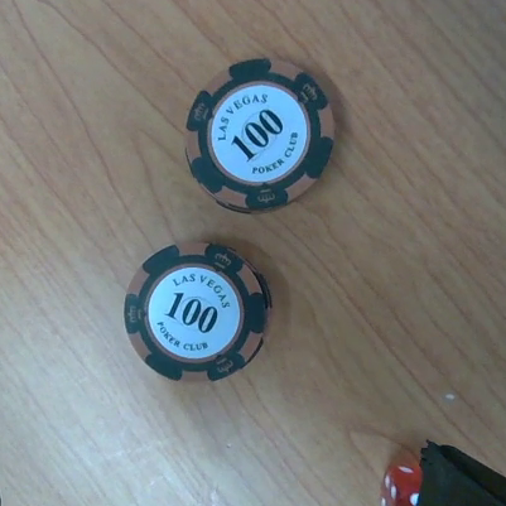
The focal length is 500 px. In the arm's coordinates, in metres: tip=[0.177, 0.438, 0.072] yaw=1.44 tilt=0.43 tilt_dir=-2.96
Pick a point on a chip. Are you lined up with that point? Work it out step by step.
Chip: at (260, 126)
Spot straight below the gripper: (230, 398)
Error right in the image: about 0.009 m
Error up in the image: about 0.078 m
Image right, in the arm's axes = (cos(yaw), sin(yaw)) = (cos(1.44), sin(1.44)) = (0.130, 0.991)
Image up, in the arm's axes = (-sin(yaw), cos(yaw)) = (-0.991, 0.130)
Move = error right * image right + error up * image up = 0.009 * (0.130, 0.991) + 0.078 * (-0.991, 0.130) = (-0.076, 0.019) m
Goal = tip + move = (0.177, 0.438) + (-0.076, 0.019) = (0.101, 0.457) m
Length of the move = sqrt((-0.076)^2 + 0.019^2) = 0.078 m
Lined up (within 0.02 m)? 0.078 >= 0.02, so no
